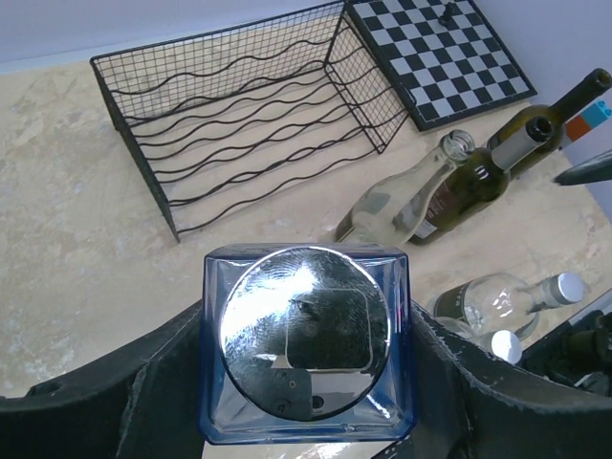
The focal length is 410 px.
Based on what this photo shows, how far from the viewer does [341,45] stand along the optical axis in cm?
78.0

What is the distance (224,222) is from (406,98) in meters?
0.407

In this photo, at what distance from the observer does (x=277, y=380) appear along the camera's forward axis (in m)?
0.101

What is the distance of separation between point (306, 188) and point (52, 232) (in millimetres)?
353

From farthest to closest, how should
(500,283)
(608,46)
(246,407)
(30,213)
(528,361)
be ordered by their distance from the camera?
(608,46)
(528,361)
(30,213)
(500,283)
(246,407)

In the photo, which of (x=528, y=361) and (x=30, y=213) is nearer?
(x=30, y=213)

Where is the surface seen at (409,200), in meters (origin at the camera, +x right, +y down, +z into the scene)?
(0.114, -0.032, 0.445)

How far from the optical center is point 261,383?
0.330 feet

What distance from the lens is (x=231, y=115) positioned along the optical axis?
67.0 cm

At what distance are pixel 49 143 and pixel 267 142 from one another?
30.6 cm

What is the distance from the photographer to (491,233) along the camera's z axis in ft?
2.313

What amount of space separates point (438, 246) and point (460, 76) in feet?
1.207

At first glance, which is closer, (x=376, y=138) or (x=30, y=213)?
(x=30, y=213)

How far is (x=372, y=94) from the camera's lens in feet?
2.474

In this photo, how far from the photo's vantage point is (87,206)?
57.3 cm

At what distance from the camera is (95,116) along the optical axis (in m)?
0.622

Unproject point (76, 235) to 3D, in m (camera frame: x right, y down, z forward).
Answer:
(-0.300, 0.008, 0.556)

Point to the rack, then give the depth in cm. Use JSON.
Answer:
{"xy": [246, 124], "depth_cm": 67.0}
